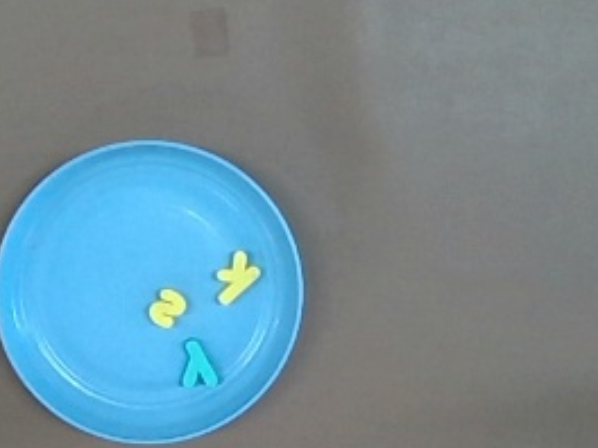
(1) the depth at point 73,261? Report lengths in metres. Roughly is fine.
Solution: 0.56
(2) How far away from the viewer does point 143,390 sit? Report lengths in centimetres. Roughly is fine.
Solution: 58
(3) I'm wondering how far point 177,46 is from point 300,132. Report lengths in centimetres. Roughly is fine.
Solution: 10
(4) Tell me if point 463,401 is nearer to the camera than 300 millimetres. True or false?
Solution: False.
